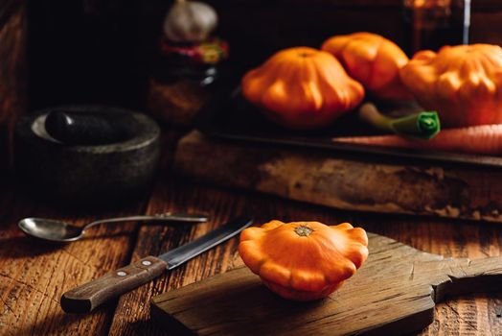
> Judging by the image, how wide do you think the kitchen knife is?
Close to 2.1 cm.
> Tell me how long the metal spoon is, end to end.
It measures roughly 18.4 cm.
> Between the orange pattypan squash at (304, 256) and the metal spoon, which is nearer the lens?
The orange pattypan squash is closest.
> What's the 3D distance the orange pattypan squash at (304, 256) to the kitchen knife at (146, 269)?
Roughly 17.4 cm in a straight line.
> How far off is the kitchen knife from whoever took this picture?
That's 108.0 cm.
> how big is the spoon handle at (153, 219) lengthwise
My estimate is 12.8 cm.
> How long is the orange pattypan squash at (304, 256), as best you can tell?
Looks like 10.8 cm.
